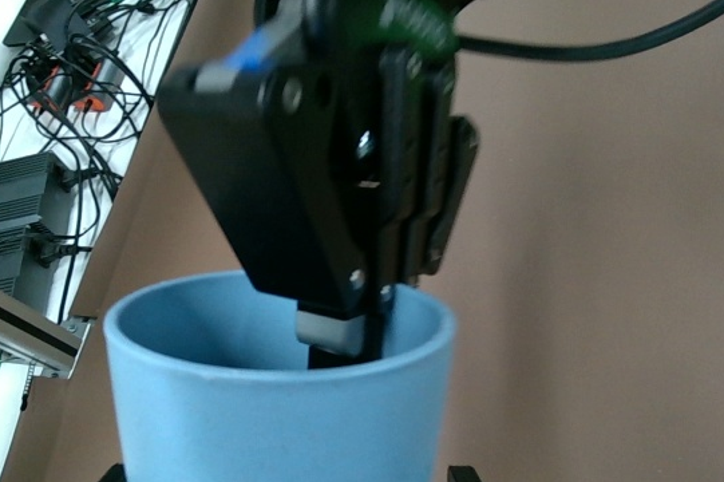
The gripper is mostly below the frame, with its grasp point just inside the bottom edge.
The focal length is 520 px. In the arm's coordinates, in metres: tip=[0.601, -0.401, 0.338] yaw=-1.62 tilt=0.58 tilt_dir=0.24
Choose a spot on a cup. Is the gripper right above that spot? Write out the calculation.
Cup: at (279, 477)
Going straight down, the gripper lands at: (296, 475)
Error right in the picture ≈ 0.011 m (measured in the arm's xy plane; from this camera angle, the point appears left of the landing spot)
Error up in the picture ≈ -0.006 m
Picture right, in the arm's axes = (cos(yaw), sin(yaw)) = (cos(-1.62), sin(-1.62)) = (-0.049, -0.999)
Picture up, in the arm's axes = (-sin(yaw), cos(yaw)) = (0.999, -0.049)
Move = error right × picture right + error up × picture up = 0.011 × (-0.049, -0.999) + (-0.006) × (0.999, -0.049) = (-0.007, -0.011) m
Goal = tip + move = (0.601, -0.401) + (-0.007, -0.011) = (0.594, -0.412) m
Length of the move = √((-0.007)² + (-0.011)²) = 0.013 m
Lined up (within 0.02 m)? 0.013 < 0.02, so yes
